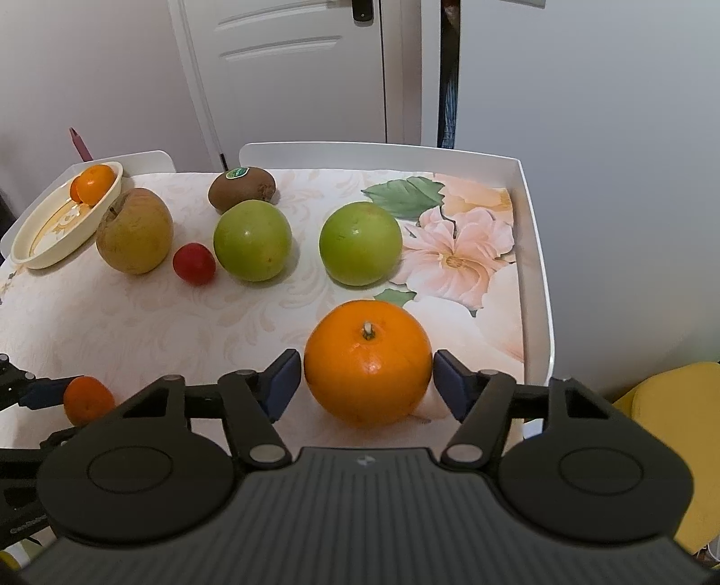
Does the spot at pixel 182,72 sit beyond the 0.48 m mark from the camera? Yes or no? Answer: yes
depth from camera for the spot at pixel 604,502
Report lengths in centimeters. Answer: 3.5 cm
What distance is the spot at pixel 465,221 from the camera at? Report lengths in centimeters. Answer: 25.2 cm
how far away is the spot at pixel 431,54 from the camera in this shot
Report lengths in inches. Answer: 10.4 in
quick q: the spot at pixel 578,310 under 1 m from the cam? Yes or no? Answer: yes
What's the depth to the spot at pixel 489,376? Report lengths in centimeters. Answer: 9.3 cm
